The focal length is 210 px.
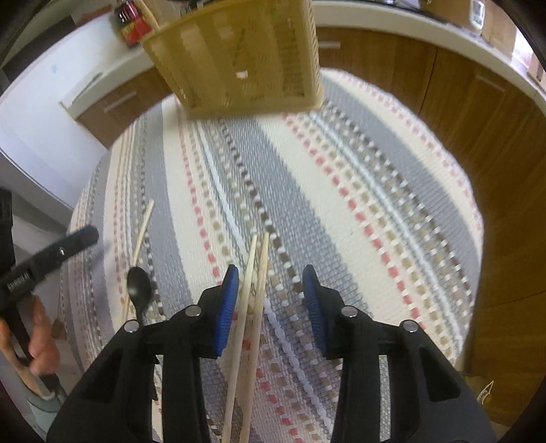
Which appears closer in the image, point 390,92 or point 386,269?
point 386,269

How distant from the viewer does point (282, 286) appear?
15.3 cm

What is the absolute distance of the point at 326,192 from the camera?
17.4cm

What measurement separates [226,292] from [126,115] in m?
0.623

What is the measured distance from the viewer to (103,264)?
0.201 m

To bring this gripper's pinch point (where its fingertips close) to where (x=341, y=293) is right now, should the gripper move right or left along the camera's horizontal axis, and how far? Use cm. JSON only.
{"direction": "right", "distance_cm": 5.0}

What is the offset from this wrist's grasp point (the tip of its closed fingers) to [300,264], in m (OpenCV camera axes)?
(0.021, -0.004, 0.027)

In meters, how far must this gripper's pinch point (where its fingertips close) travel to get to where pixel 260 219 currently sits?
0.063

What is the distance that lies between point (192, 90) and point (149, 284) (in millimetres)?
222

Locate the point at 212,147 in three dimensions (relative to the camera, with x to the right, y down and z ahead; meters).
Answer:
(-0.068, -0.086, 0.225)

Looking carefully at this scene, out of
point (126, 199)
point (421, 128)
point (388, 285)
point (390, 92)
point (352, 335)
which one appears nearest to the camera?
point (352, 335)

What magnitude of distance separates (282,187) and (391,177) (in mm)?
102

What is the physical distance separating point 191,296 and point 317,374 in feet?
0.394

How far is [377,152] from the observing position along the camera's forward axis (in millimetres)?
178

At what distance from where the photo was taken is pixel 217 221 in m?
0.186

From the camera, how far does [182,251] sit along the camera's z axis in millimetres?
182

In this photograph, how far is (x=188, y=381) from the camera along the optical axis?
4.4cm

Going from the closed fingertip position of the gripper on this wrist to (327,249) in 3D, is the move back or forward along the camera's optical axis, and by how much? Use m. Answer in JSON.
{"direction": "forward", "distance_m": 0.027}

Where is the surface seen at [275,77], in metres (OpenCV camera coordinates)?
(0.004, -0.148, 0.180)

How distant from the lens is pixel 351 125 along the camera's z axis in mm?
196

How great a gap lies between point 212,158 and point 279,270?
0.463 ft

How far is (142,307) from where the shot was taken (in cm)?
15.9

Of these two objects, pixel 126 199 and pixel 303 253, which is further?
pixel 126 199

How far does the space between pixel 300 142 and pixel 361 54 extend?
1.010ft

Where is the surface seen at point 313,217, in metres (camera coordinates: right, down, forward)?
(0.034, -0.003, 0.168)

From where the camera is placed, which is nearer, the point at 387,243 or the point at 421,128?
the point at 387,243

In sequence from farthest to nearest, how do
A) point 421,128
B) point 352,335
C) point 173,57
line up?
point 421,128
point 173,57
point 352,335
